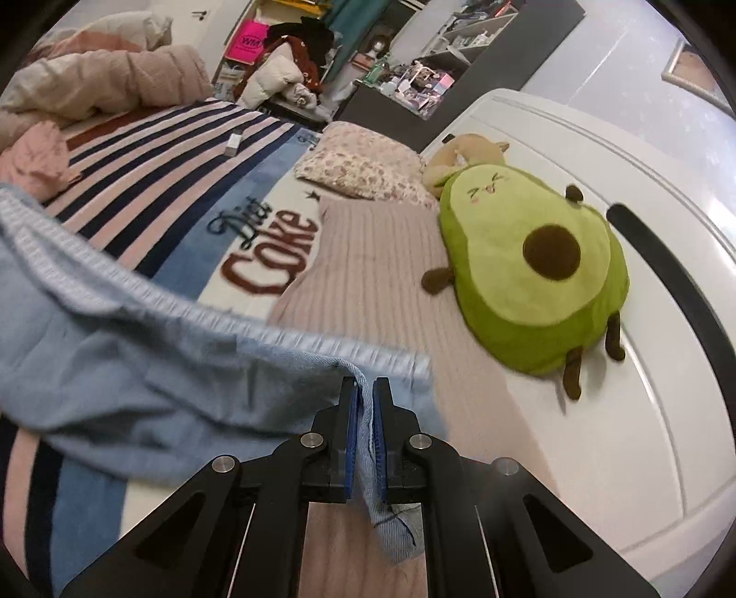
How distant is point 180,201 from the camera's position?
1.191 ft

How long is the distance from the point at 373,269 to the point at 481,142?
643mm

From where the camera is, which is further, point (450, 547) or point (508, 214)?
point (508, 214)

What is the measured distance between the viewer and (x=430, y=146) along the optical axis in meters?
1.074

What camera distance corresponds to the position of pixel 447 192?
0.445m

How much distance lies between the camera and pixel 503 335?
1.098 feet

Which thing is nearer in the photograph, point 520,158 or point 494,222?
point 494,222

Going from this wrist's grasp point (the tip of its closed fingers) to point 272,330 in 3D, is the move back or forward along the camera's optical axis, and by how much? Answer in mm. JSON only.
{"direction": "forward", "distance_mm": 136}

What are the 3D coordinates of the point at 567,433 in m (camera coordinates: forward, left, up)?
(0.284, -0.282, -0.165)

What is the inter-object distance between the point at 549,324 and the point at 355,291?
9.83 inches

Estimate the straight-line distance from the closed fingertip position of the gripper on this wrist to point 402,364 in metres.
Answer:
0.136

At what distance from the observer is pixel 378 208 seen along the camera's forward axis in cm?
47.1

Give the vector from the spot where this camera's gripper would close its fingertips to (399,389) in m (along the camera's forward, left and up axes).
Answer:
(0.111, -0.033, -0.031)

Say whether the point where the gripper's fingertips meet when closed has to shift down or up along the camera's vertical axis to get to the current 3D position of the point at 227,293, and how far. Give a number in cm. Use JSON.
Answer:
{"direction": "up", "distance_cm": 5.9}

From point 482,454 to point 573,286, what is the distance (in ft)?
0.803

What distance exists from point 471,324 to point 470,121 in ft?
3.226

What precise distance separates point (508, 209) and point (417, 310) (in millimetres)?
211

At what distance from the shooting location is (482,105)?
857 millimetres

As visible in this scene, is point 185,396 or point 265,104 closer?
point 185,396

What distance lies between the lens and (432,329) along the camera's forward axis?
32.9 cm

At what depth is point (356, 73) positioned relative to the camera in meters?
1.937

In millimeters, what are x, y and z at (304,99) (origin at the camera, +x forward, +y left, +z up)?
(1335, 344, 1294)

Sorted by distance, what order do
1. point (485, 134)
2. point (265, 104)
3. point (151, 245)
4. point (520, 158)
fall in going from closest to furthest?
point (151, 245) → point (520, 158) → point (485, 134) → point (265, 104)

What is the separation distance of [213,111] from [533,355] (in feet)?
3.529

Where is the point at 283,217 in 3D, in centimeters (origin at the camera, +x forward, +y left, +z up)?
(46.5, 13.7, 16.8)

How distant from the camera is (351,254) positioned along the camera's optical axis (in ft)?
1.204

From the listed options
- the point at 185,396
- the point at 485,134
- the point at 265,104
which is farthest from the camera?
the point at 265,104
